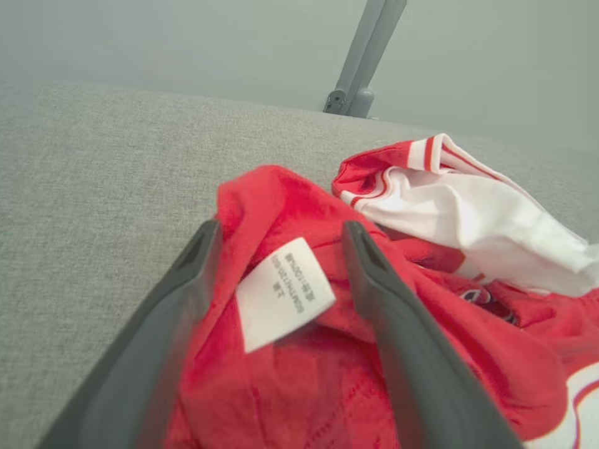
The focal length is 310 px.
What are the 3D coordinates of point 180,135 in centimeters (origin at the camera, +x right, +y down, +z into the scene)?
(-8.0, -6.0, 19.9)

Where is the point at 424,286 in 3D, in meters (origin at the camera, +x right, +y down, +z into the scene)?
(0.048, 0.024, 0.122)

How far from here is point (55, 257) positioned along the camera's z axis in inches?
5.13

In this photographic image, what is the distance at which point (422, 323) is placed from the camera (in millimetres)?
74

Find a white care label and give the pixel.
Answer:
(281, 293)

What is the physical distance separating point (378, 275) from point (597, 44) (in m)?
0.852

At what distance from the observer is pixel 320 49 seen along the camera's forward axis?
1.703 feet

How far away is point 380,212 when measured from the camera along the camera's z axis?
0.510ft

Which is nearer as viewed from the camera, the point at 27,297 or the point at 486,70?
the point at 27,297

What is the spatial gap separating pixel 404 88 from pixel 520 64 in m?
0.231

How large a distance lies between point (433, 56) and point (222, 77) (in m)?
0.390

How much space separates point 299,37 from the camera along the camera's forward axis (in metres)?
0.495

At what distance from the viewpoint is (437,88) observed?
2.081ft

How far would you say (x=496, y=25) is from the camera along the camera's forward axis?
54.0 cm

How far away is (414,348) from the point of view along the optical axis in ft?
0.226

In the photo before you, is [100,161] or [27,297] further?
[100,161]

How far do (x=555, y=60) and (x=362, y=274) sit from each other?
2.639ft

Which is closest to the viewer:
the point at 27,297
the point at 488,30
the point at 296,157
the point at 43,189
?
the point at 27,297
